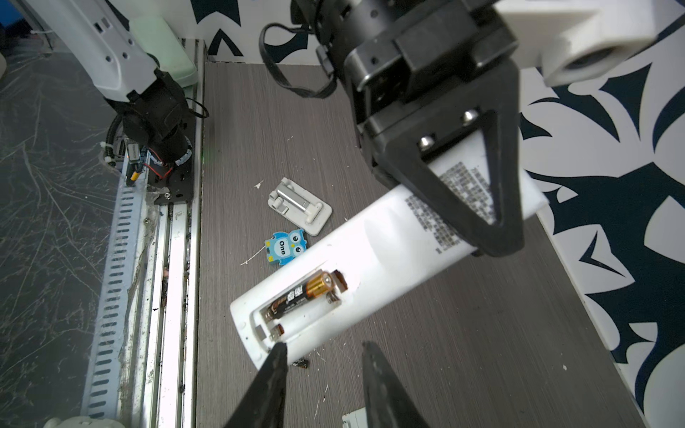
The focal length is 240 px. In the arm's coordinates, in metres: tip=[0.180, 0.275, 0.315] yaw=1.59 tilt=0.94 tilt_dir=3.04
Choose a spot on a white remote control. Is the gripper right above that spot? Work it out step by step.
White remote control: pixel (371, 267)
Where the gripper would land: (312, 350)
Error right in the image ~ 0.028 m
Error up in the image ~ 0.037 m
Image right, in the arm's axes = (cos(yaw), sin(yaw)) = (cos(1.59), sin(1.59)) = (-0.019, 1.000)
Image up, in the arm's axes = (-sin(yaw), cos(yaw)) = (-1.000, -0.019)
Move = error right * image right + error up * image up = 0.028 * (-0.019, 1.000) + 0.037 * (-1.000, -0.019) = (-0.038, 0.027) m
New position = tip + move = (0.180, 0.275) + (-0.038, 0.027) = (0.142, 0.302) m
Distance to move = sqrt((-0.038)**2 + 0.027**2) = 0.047 m
Lined up (within 0.02 m)? 0.047 >= 0.02, so no
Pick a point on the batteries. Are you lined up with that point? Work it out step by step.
Batteries: pixel (308, 293)
Where the gripper would land: (312, 350)
Error right in the image ~ -0.004 m
Error up in the image ~ 0.026 m
Image right, in the arm's axes = (cos(yaw), sin(yaw)) = (cos(1.59), sin(1.59)) = (-0.019, 1.000)
Image up, in the arm's axes = (-sin(yaw), cos(yaw)) = (-1.000, -0.019)
Move = error right * image right + error up * image up = -0.004 * (-0.019, 1.000) + 0.026 * (-1.000, -0.019) = (-0.026, -0.004) m
New position = tip + move = (0.180, 0.275) + (-0.026, -0.004) = (0.154, 0.271) m
Distance to move = sqrt((-0.026)**2 + (-0.004)**2) = 0.026 m
Lined up (within 0.02 m)? 0.026 >= 0.02, so no
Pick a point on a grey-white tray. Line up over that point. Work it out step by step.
Grey-white tray: pixel (300, 205)
Where the gripper would land: (312, 350)
Error right in the image ~ -0.002 m
Error up in the image ~ 0.213 m
Image right, in the arm's axes = (cos(yaw), sin(yaw)) = (cos(1.59), sin(1.59)) = (-0.019, 1.000)
Image up, in the arm's axes = (-sin(yaw), cos(yaw)) = (-1.000, -0.019)
Move = error right * image right + error up * image up = -0.002 * (-0.019, 1.000) + 0.213 * (-1.000, -0.019) = (-0.213, -0.006) m
New position = tip + move = (0.180, 0.275) + (-0.213, -0.006) = (-0.033, 0.269) m
Distance to move = sqrt((-0.213)**2 + (-0.006)**2) = 0.213 m
Lined up before moving (within 0.02 m)? 0.213 >= 0.02, so no
